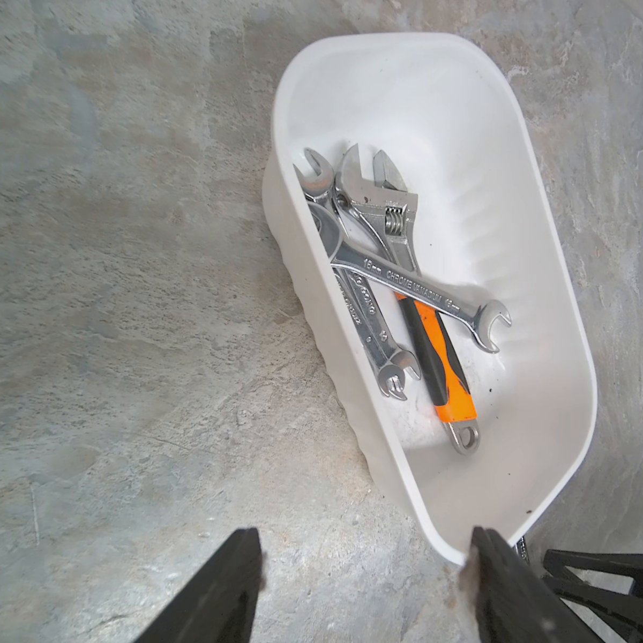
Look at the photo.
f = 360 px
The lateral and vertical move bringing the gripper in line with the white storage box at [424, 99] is 3.2cm to the right and 10.7cm up.
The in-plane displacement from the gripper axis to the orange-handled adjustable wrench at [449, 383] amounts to 5.2cm to the right and 4.6cm down.
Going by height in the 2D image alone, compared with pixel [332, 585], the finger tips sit higher.
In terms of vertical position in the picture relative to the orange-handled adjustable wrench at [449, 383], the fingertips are further down.
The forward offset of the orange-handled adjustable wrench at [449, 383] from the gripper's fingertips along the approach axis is 13.2cm.
